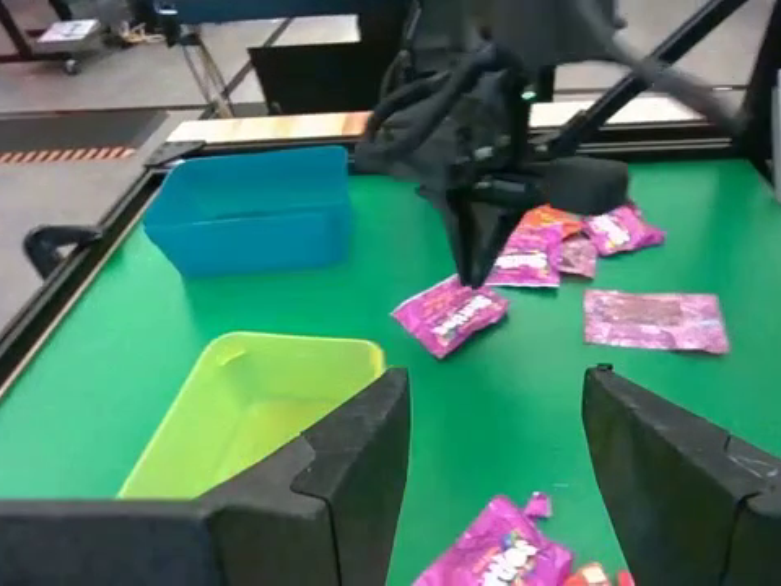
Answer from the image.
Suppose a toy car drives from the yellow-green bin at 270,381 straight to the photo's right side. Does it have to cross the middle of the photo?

yes

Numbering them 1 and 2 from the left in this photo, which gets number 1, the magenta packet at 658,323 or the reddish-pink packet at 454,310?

the reddish-pink packet

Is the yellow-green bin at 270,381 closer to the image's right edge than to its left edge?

no

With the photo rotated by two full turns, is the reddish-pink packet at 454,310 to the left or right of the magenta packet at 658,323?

left

